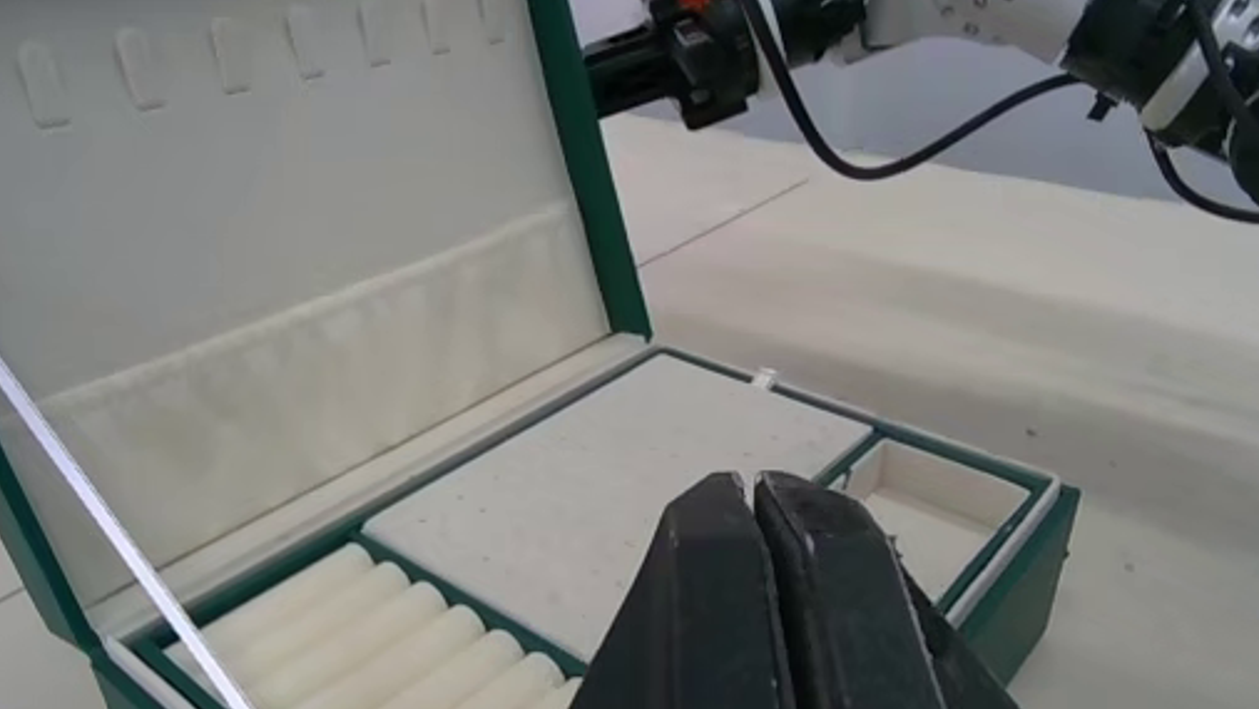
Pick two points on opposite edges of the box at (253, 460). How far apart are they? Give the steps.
Actual span ≈ 23.9 cm
Opposite edges: (61, 633), (601, 148)
Span in pixels = √((601 − 61)² + (633 − 148)²) = 726 px
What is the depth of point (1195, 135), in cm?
35.8
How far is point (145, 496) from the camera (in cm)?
26.5
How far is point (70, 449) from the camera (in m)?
0.249
